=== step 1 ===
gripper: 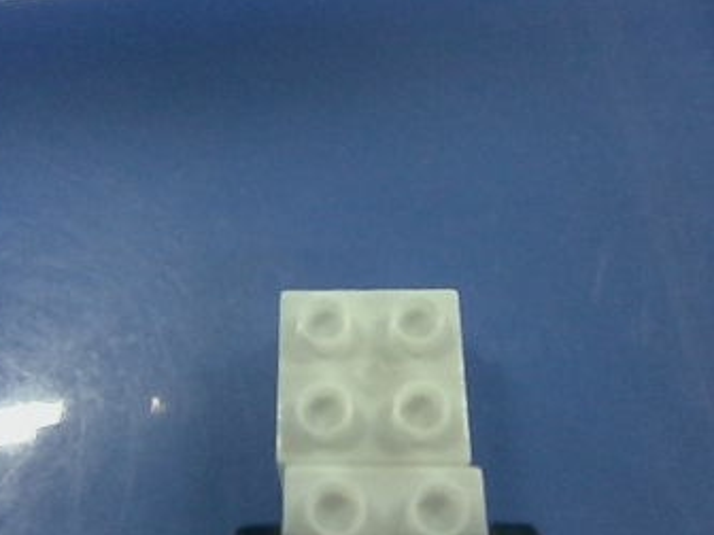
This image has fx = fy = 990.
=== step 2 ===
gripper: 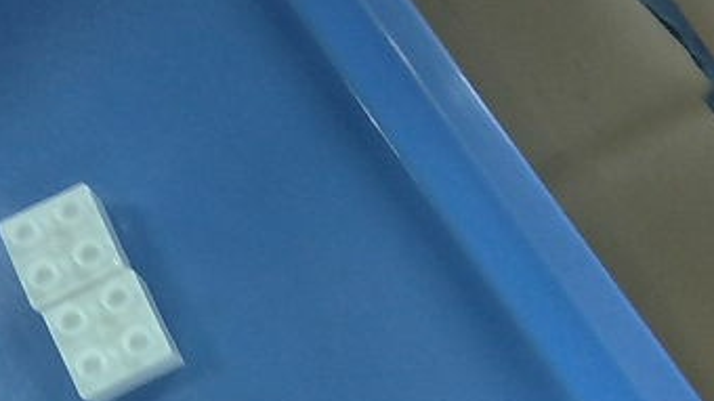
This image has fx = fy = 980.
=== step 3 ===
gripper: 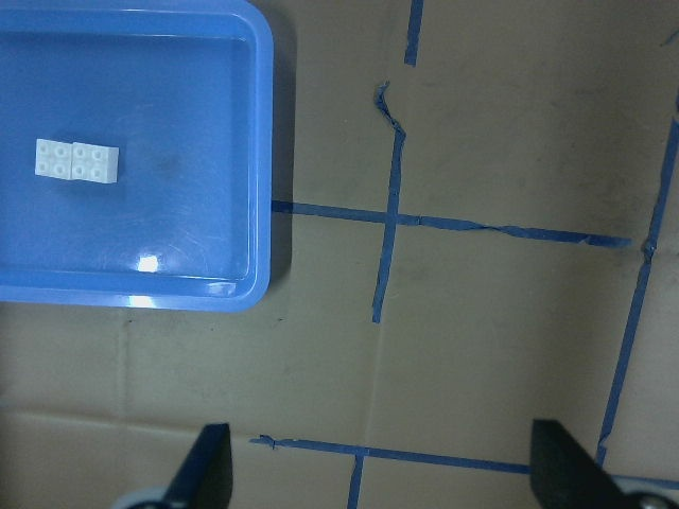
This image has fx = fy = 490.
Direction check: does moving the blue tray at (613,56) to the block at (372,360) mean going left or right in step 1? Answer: left
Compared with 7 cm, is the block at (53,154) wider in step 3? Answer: nope
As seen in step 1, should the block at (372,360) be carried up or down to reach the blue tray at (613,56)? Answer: up
